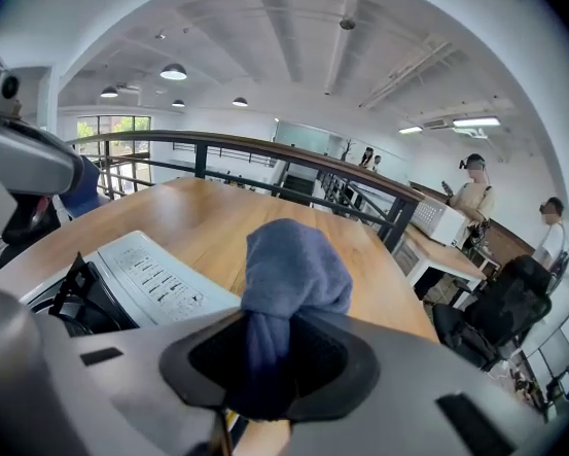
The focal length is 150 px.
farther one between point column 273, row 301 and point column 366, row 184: point column 366, row 184
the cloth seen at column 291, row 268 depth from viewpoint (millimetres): 98
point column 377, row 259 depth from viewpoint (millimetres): 455
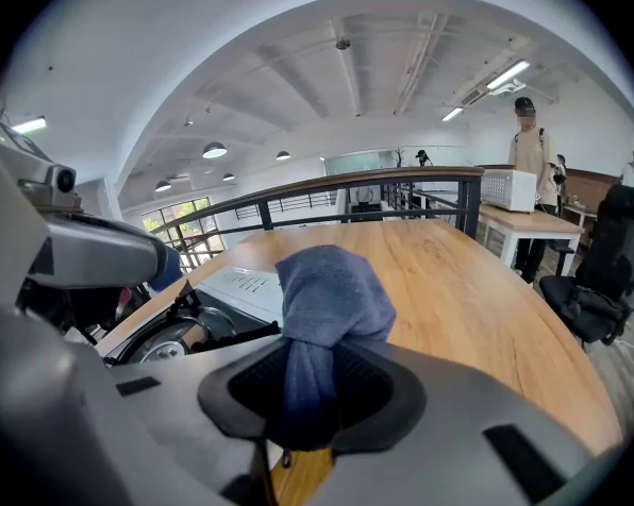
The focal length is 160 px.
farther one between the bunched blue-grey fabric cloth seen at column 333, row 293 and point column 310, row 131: point column 310, row 131
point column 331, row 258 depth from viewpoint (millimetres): 107
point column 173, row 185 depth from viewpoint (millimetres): 4088
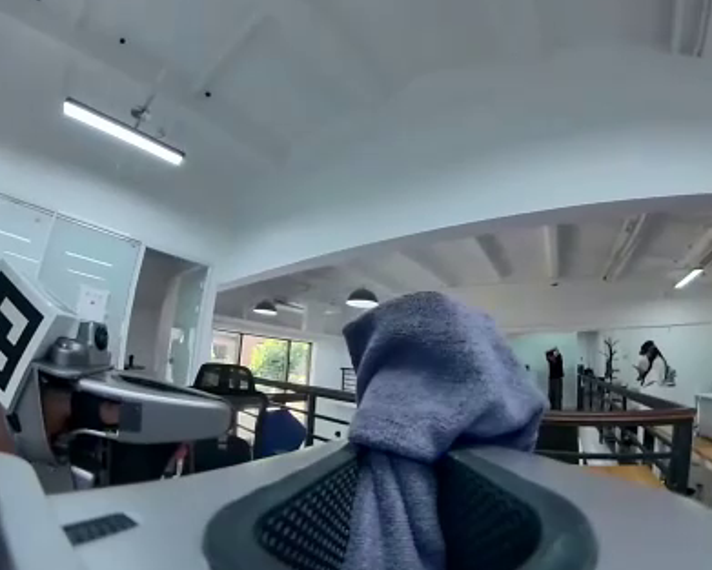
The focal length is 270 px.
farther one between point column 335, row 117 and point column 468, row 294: point column 468, row 294
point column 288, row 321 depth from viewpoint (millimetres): 6959
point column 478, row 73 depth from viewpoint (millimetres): 1902
